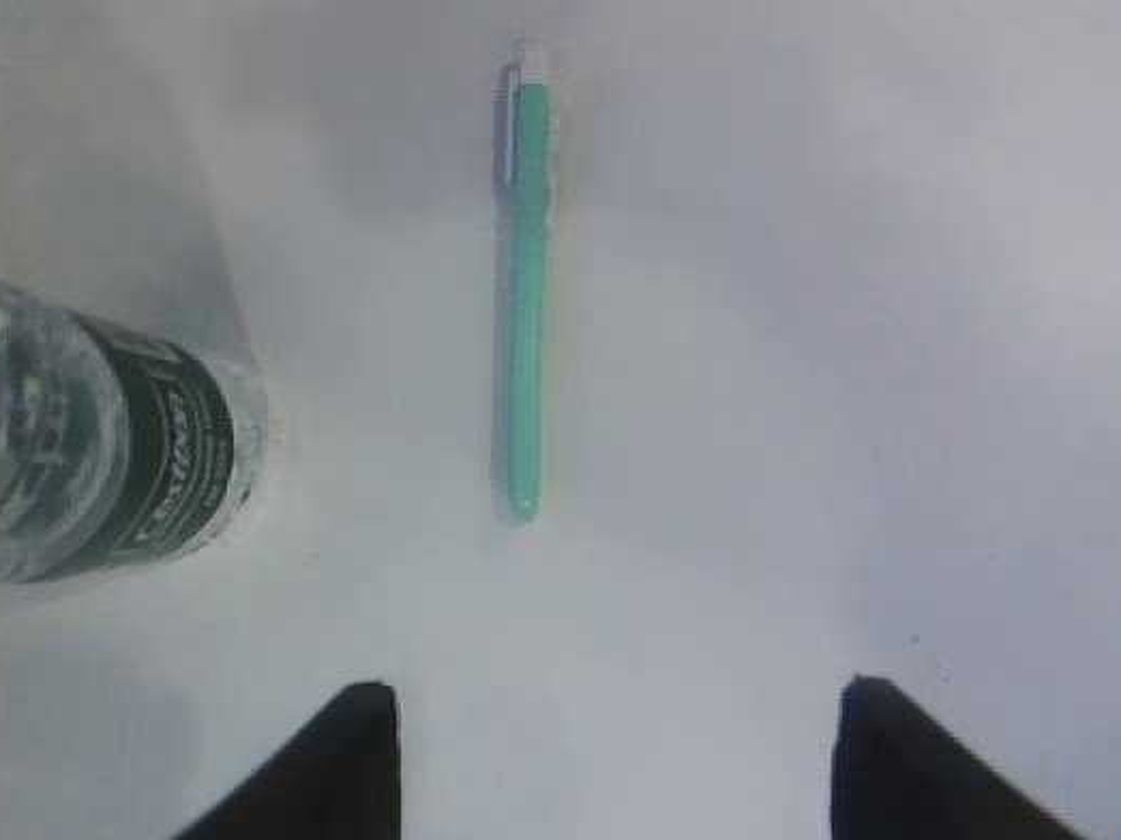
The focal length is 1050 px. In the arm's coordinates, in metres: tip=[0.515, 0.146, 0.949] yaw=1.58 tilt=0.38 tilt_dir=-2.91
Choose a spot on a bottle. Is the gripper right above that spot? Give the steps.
Bottle: at (76, 444)
Where the gripper would land: (658, 598)
Gap right in the picture ≈ -0.107 m
Gap up in the picture ≈ 0.038 m
Picture right, in the arm's axes = (cos(yaw), sin(yaw)) = (cos(1.58), sin(1.58)) = (-0.009, 1.000)
Picture up, in the arm's axes = (-sin(yaw), cos(yaw)) = (-1.000, -0.009)
Move = gap right × picture right + gap up × picture up = -0.107 × (-0.009, 1.000) + 0.038 × (-1.000, -0.009) = (-0.037, -0.107) m
Target = tip + move = (0.515, 0.146) + (-0.037, -0.107) = (0.478, 0.039) m
Length of the move = √((-0.037)² + (-0.107)²) = 0.113 m
Lined up (within 0.02 m)? 0.113 ≥ 0.02, so no
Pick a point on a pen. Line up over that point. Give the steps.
Pen: at (530, 73)
Where the gripper would land: (658, 598)
Gap right in the picture ≈ -0.036 m
Gap up in the picture ≈ 0.144 m
Picture right, in the arm's axes = (cos(yaw), sin(yaw)) = (cos(1.58), sin(1.58)) = (-0.009, 1.000)
Picture up, in the arm's axes = (-sin(yaw), cos(yaw)) = (-1.000, -0.009)
Move = gap right × picture right + gap up × picture up = -0.036 × (-0.009, 1.000) + 0.144 × (-1.000, -0.009) = (-0.144, -0.037) m
Target = tip + move = (0.515, 0.146) + (-0.144, -0.037) = (0.371, 0.109) m
Length of the move = √((-0.144)² + (-0.037)²) = 0.149 m
Lined up to begin with (within 0.02 m)? 0.149 ≥ 0.02, so no
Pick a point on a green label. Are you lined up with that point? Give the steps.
Green label: at (172, 493)
Where the gripper would land: (658, 598)
Gap right in the picture ≈ -0.110 m
Gap up in the picture ≈ 0.029 m
Picture right, in the arm's axes = (cos(yaw), sin(yaw)) = (cos(1.58), sin(1.58)) = (-0.009, 1.000)
Picture up, in the arm's axes = (-sin(yaw), cos(yaw)) = (-1.000, -0.009)
Move = gap right × picture right + gap up × picture up = -0.110 × (-0.009, 1.000) + 0.029 × (-1.000, -0.009) = (-0.028, -0.110) m
Target = tip + move = (0.515, 0.146) + (-0.028, -0.110) = (0.487, 0.036) m
Length of the move = √((-0.028)² + (-0.110)²) = 0.114 m
Lined up (within 0.02 m)? 0.114 ≥ 0.02, so no
